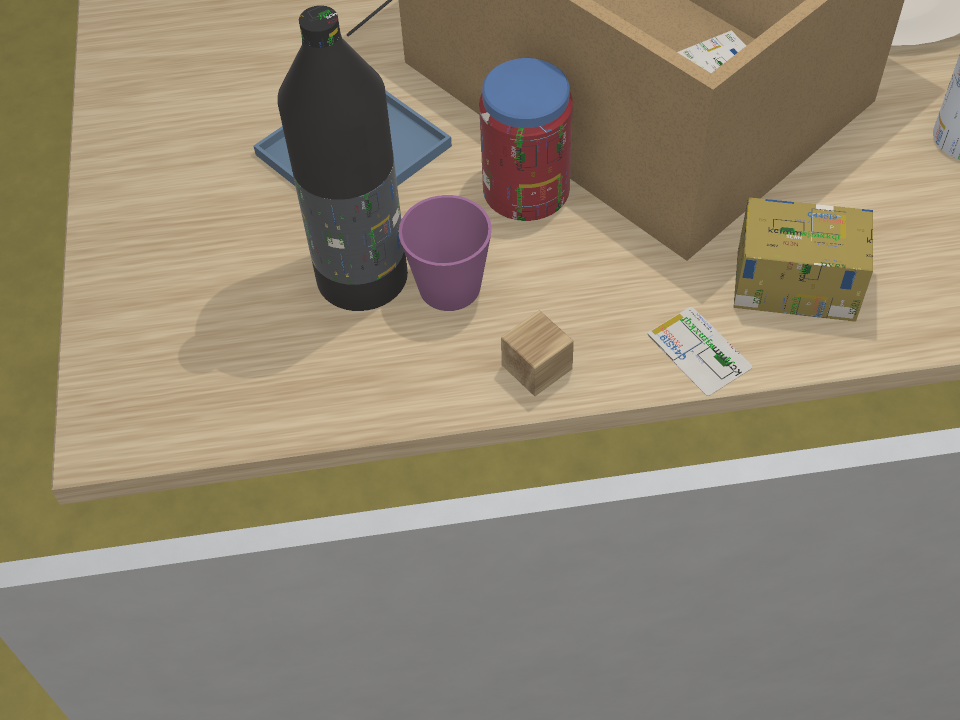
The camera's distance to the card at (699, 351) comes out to 1.18m.
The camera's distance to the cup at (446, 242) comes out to 1.23m.
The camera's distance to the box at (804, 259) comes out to 1.14m.
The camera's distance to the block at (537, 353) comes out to 1.13m.
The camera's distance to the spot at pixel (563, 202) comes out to 1.28m.
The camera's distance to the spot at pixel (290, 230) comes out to 1.28m.
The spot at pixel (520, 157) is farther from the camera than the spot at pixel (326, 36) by 0.21m.
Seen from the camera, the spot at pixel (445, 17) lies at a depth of 1.30m.
